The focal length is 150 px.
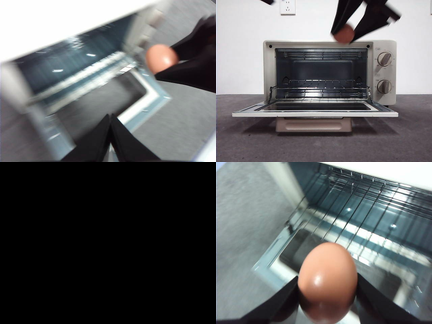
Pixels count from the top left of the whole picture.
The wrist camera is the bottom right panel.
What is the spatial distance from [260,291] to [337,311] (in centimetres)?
29.4

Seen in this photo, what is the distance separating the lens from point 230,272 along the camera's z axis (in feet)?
1.224

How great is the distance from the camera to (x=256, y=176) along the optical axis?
0.516m

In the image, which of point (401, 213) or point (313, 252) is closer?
point (313, 252)

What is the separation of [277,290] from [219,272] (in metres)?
0.173

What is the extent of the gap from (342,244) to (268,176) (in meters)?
0.357

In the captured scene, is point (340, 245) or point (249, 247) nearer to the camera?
point (340, 245)

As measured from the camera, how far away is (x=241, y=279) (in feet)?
1.176

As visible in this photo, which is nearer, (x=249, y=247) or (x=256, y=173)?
(x=249, y=247)

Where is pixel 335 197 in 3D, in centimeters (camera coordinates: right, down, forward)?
(2.0, -10.9, 36.5)

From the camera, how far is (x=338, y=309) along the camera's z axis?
9.2cm

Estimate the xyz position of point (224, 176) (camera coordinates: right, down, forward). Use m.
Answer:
(-0.379, -0.243, 0.562)

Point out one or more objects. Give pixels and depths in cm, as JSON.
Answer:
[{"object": "open door", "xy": [280, 263], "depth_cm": 35.4}, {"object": "egg", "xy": [328, 280], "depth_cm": 9.1}]

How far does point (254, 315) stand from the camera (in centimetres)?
6.8

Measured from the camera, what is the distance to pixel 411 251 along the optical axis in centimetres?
28.0

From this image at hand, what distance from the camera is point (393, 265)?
0.294 meters

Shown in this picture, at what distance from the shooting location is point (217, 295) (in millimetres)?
354

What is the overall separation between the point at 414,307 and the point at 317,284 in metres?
0.243
